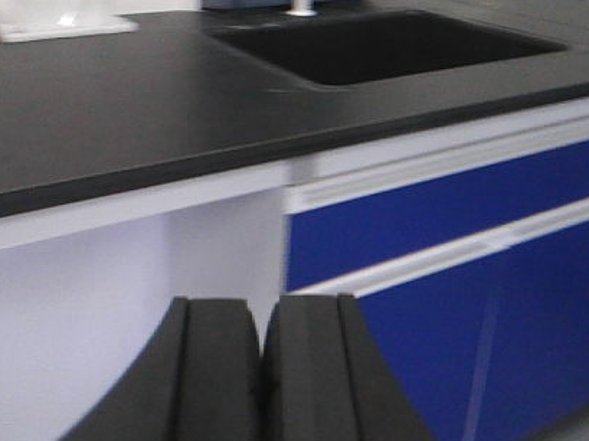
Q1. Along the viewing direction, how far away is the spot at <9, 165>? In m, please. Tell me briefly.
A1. Looks like 0.661 m.

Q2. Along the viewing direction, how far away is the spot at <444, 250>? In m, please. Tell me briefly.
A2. Looks like 1.002 m.

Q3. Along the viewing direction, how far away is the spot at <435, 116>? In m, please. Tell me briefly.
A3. Looks like 0.848 m.

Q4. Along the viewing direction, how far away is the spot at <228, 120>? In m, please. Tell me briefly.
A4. Looks like 0.795 m.

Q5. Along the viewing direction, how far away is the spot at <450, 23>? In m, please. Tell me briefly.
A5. Looks like 1.376 m.

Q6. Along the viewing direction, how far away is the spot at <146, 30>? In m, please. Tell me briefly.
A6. Looks like 1.200 m.

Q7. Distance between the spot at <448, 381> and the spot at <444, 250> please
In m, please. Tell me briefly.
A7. Close to 0.247 m.

